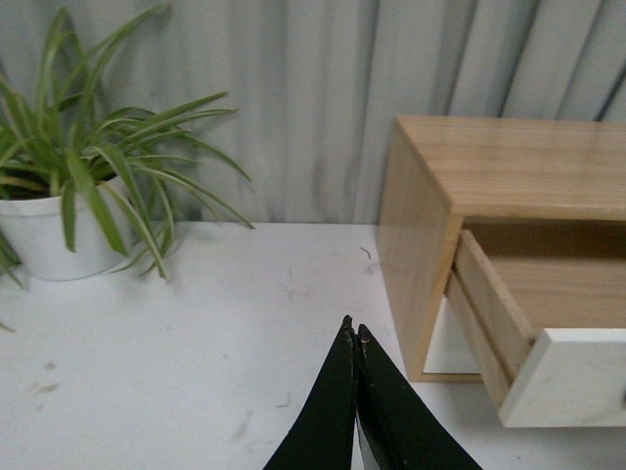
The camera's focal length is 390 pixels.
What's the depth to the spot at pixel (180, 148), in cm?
about 59.5 cm

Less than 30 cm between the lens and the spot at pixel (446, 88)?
no

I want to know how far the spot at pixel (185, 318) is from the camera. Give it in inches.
about 18.8 in

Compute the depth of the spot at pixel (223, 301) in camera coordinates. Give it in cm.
about 50.9 cm

